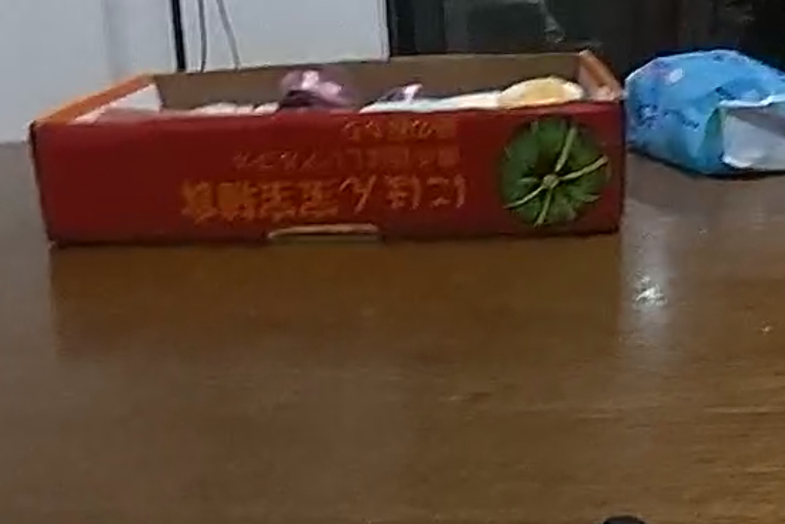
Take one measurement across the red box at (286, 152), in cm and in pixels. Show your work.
True size ≈ 32.2 cm
Opposite edges: (32, 160), (624, 142)
Size in pixels = sqrt((624 - 32)^2 + (160 - 142)^2) = 592 px
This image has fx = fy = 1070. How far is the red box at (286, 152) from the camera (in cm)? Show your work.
Depth = focal length * true size / size in pixels = 1070 * 32.2 / 592 = 58.2 cm
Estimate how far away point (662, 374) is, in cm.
36.8
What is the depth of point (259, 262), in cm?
54.5
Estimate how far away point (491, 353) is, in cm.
40.6
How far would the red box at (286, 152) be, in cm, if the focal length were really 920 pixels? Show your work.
Depth = focal length * true size / size in pixels = 920 * 32.2 / 592 = 50.0 cm
